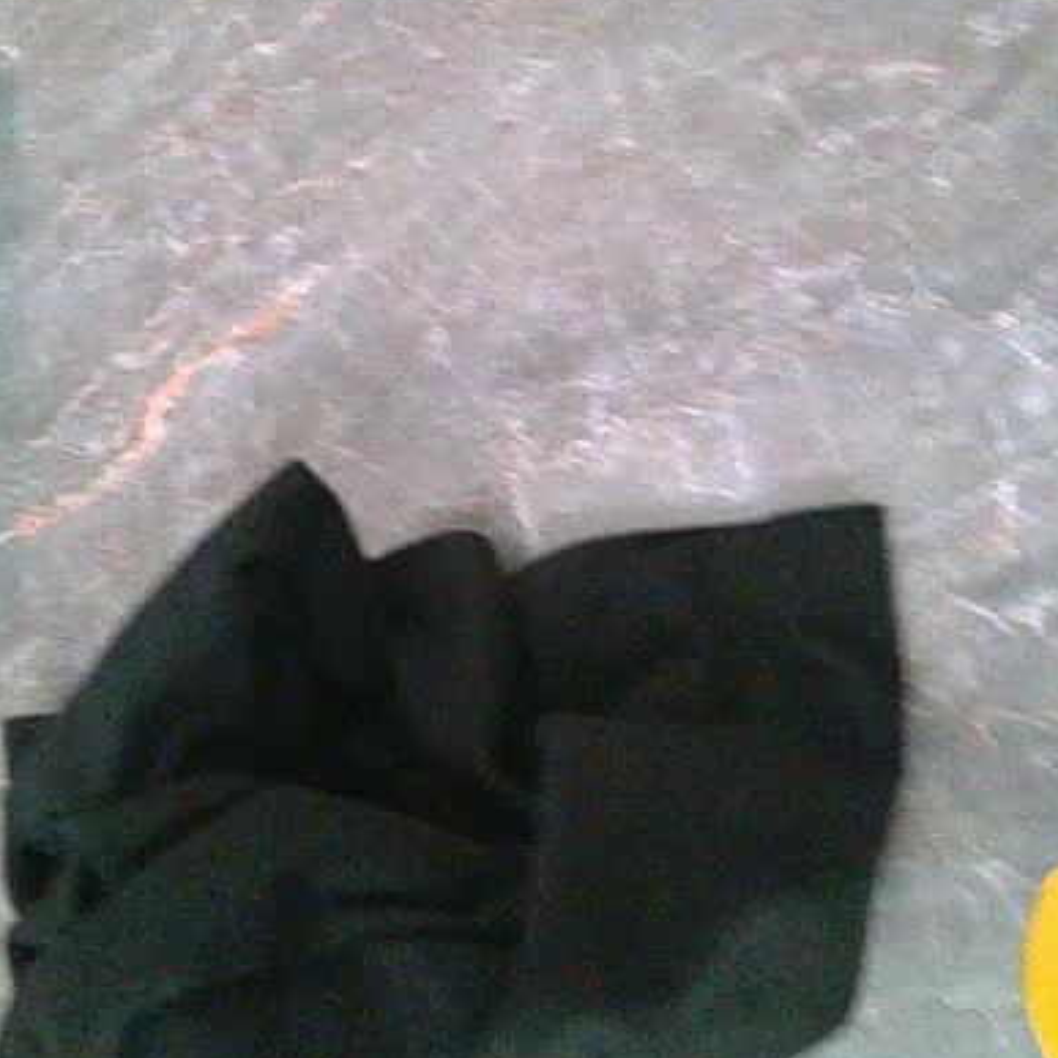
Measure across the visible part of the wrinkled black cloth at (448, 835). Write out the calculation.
Actual span ≈ 21.7 cm
Edge pixels: (5, 815), (876, 856)
Span in the image = √((876 − 5)² + (856 − 815)²) = 872 px
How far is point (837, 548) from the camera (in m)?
0.284
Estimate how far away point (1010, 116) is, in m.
0.278
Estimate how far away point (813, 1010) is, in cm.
23.8
